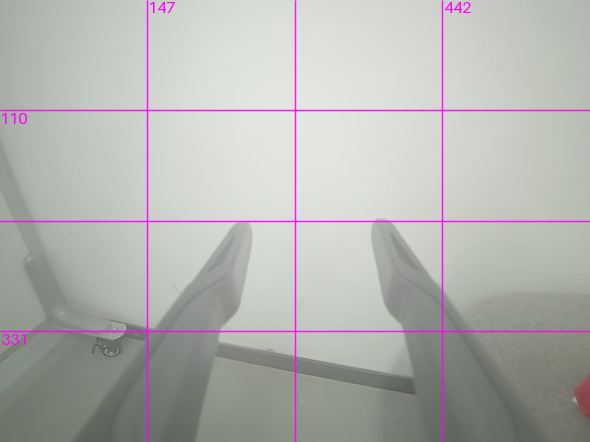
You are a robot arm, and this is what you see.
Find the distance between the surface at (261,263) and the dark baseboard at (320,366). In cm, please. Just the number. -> 28.1
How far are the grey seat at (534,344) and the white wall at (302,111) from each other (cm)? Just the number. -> 39.3
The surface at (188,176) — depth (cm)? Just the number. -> 52.1
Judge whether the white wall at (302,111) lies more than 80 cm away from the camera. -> no
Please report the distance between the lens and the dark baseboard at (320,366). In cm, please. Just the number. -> 66.3
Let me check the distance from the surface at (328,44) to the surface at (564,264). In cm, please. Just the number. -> 44.9
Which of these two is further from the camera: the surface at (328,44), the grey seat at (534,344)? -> surface at (328,44)
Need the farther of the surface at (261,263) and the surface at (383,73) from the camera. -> surface at (261,263)
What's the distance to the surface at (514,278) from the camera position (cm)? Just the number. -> 45.3
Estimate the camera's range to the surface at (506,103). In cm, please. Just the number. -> 35.4
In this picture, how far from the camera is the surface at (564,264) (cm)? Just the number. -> 42.3
